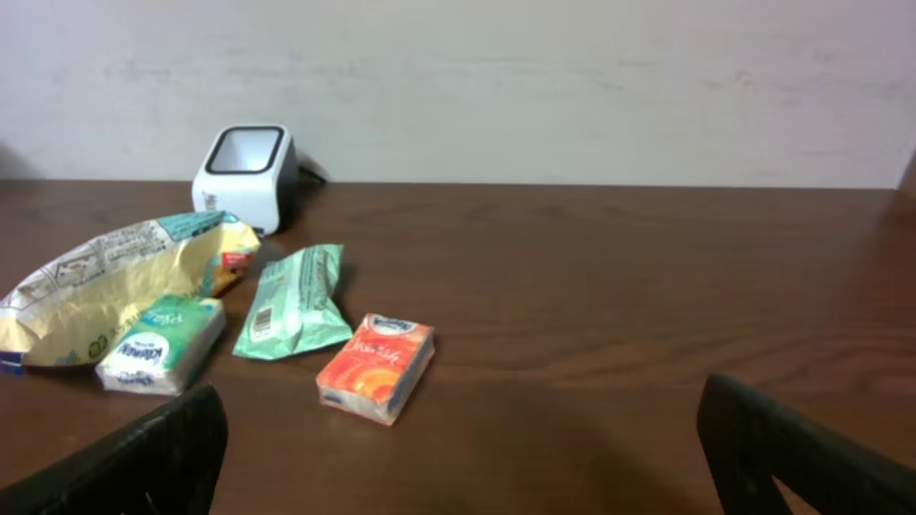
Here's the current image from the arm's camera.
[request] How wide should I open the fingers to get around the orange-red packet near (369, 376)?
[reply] around 5.3 cm
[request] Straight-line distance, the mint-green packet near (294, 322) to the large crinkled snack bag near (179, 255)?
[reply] around 11.3 cm
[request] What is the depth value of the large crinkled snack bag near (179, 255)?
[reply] around 35.7 cm
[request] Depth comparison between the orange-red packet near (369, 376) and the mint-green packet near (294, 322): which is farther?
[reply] the mint-green packet
